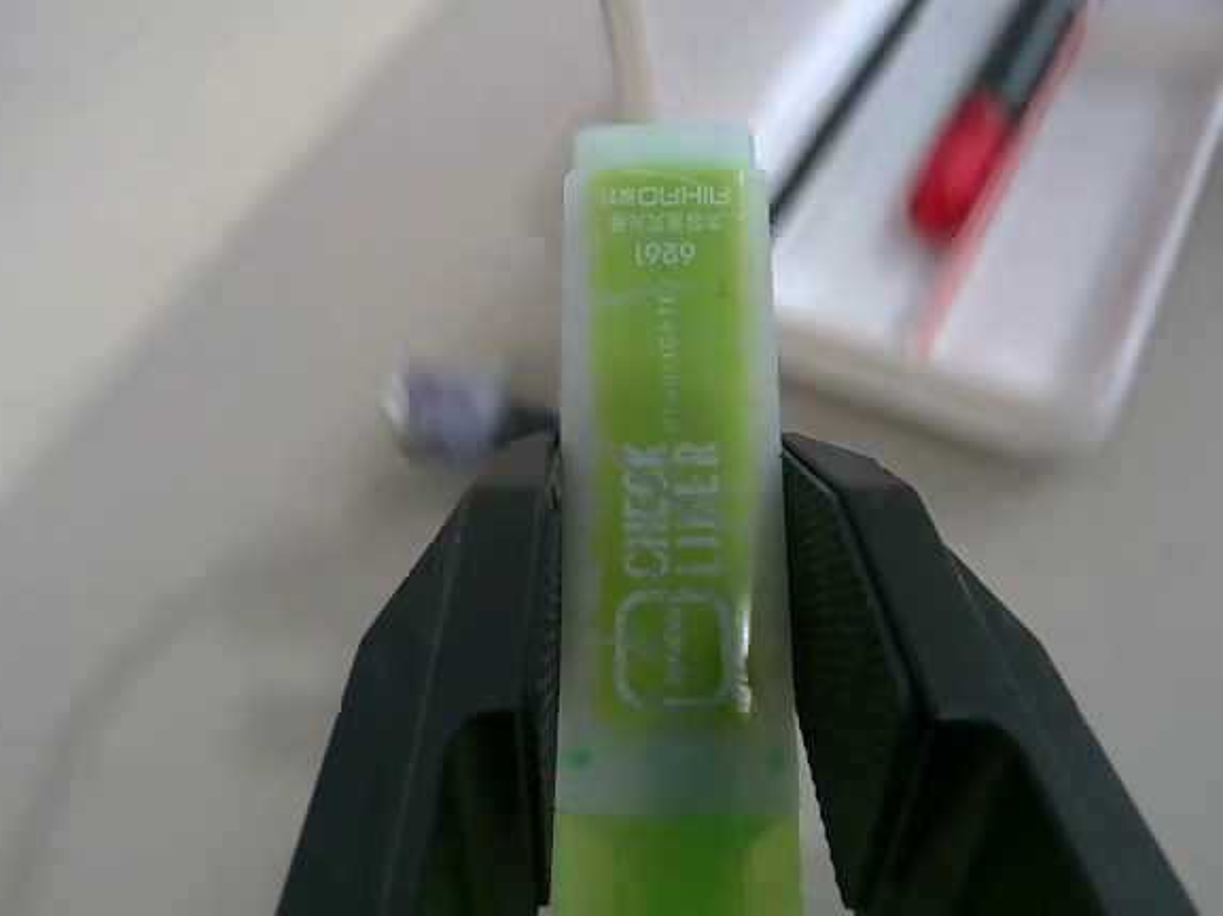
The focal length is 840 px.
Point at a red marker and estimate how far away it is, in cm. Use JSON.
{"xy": [973, 147], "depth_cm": 21.0}
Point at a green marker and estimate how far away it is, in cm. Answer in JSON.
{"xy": [677, 772], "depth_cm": 8.1}
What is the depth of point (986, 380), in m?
0.172
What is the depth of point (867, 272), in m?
0.197
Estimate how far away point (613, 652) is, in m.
0.083
